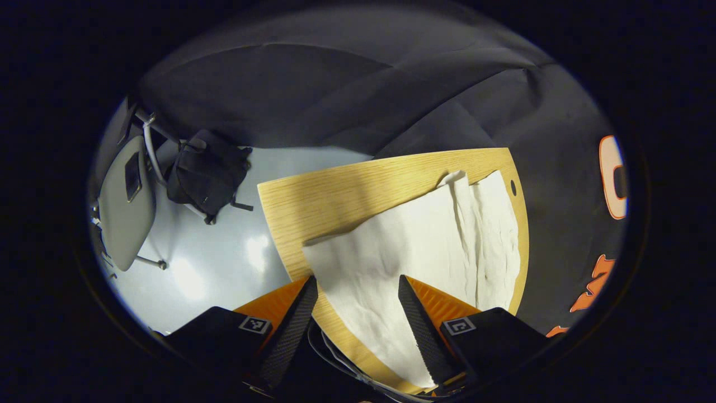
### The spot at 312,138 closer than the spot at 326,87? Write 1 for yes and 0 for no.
0

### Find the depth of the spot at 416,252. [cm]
About 20.0 centimetres.

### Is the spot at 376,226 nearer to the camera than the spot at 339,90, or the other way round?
The spot at 376,226 is closer to the camera.

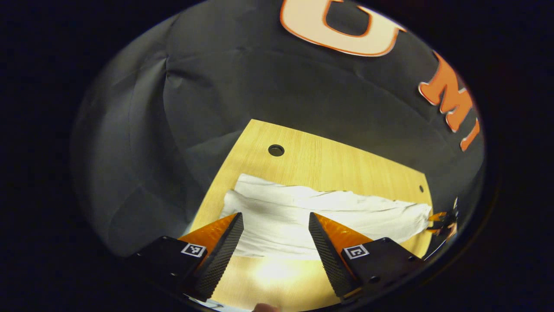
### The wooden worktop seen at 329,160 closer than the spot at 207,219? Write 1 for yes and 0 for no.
0

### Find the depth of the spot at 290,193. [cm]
About 38.4 centimetres.

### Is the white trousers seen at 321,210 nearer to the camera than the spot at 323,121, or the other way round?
The white trousers seen at 321,210 is closer to the camera.

